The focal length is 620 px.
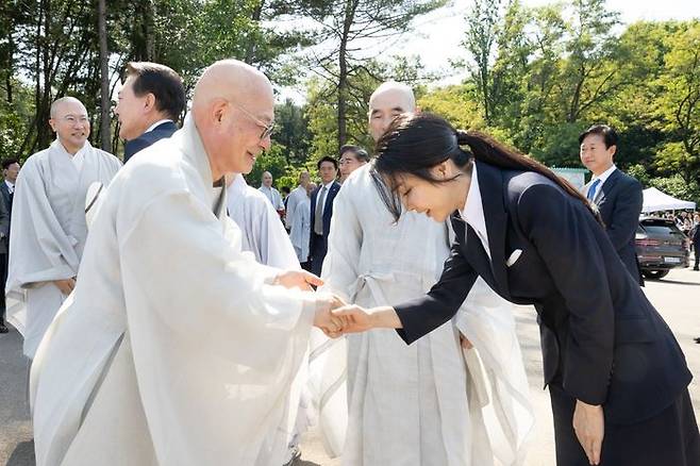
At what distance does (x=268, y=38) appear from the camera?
19531 mm

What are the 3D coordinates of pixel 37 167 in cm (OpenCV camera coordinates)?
(-204, -43, 407)

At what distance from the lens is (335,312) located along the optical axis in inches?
79.0

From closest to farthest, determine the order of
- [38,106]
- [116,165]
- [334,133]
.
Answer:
[116,165]
[38,106]
[334,133]

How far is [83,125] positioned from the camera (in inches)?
166

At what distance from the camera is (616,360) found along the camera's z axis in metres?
1.84

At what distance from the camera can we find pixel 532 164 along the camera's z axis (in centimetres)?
195

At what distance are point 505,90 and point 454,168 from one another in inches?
1522

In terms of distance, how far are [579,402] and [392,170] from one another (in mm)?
909

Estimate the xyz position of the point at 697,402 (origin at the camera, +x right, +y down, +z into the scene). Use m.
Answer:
(2.58, 1.26, 4.64)

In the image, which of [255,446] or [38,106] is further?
[38,106]

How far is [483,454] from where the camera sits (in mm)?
3100

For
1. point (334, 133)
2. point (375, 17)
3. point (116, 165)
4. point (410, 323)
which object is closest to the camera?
point (410, 323)

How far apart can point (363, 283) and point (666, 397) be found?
158 cm

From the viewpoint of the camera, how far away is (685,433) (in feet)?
6.34

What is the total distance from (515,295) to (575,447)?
531 millimetres

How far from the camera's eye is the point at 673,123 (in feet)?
108

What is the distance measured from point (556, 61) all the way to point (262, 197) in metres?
33.7

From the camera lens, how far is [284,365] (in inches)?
70.3

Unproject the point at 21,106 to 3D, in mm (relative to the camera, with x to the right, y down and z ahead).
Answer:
(-12684, -4872, 24141)

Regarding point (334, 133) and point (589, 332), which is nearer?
point (589, 332)

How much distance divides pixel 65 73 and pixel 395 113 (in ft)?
62.3

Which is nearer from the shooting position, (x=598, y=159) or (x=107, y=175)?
(x=107, y=175)
